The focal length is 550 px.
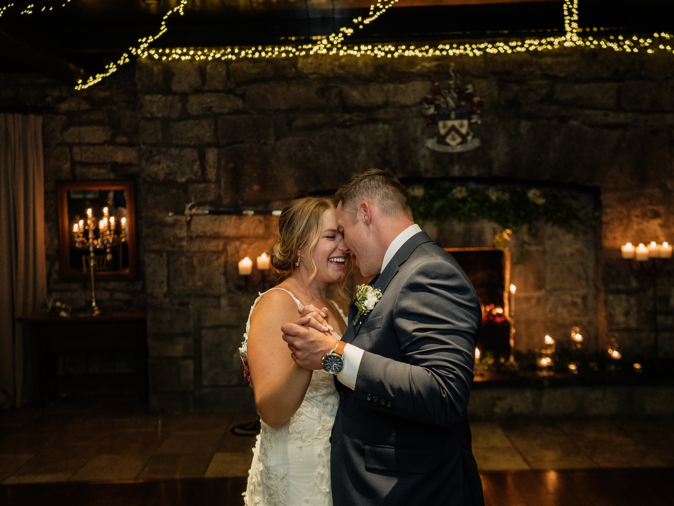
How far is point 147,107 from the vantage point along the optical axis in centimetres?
459

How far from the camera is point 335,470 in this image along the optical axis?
1665 millimetres

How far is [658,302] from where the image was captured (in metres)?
4.61

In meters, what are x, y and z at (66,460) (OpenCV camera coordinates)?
(-1.84, 1.41, 3.77)

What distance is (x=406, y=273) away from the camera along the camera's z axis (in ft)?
5.16

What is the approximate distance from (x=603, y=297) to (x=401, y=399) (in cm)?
393

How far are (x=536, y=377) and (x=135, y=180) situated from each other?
401 cm

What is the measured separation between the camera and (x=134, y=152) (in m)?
5.31

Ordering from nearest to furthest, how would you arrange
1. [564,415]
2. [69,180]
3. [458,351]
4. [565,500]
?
1. [458,351]
2. [565,500]
3. [564,415]
4. [69,180]

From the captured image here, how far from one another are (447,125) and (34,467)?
389 cm

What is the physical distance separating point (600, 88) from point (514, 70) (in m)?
0.73

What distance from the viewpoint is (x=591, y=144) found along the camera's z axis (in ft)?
14.9

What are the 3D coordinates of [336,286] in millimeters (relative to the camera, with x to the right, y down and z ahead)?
(-2, 150, 2469)

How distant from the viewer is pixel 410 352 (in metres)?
1.47

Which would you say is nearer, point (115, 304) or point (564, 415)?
point (564, 415)

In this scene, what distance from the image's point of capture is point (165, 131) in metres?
4.61

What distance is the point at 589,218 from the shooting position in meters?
4.89

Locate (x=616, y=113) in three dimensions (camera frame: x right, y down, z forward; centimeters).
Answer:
(230, -115, 450)

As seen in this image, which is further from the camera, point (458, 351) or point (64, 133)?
point (64, 133)

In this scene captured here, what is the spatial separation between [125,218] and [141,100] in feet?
4.05

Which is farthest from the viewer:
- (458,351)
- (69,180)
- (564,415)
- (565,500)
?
(69,180)

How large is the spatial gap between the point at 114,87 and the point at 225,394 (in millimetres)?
3067

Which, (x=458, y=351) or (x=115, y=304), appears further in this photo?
(x=115, y=304)
